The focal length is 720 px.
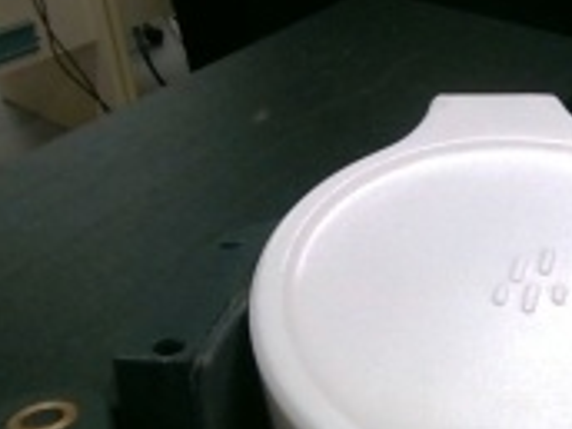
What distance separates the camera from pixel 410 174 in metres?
0.092

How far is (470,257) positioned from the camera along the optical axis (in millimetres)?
81

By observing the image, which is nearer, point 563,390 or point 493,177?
point 563,390

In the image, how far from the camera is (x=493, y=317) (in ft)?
0.242

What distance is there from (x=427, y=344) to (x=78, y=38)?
187.9cm

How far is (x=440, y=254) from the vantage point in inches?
3.22

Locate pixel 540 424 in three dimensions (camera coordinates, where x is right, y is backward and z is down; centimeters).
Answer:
(2.3, -6.3, 1.9)

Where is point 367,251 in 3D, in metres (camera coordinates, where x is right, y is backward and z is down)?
(0.010, -0.084, 0.004)

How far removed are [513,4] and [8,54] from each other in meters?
1.100

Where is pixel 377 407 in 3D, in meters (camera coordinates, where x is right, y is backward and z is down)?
(0.009, -0.068, 0.018)

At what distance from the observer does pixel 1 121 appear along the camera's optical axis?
2277 millimetres

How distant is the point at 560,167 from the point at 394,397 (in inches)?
1.60

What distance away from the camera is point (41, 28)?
1760 millimetres

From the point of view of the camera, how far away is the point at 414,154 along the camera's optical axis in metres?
0.095

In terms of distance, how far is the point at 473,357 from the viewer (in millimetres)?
70

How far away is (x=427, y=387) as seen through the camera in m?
0.069
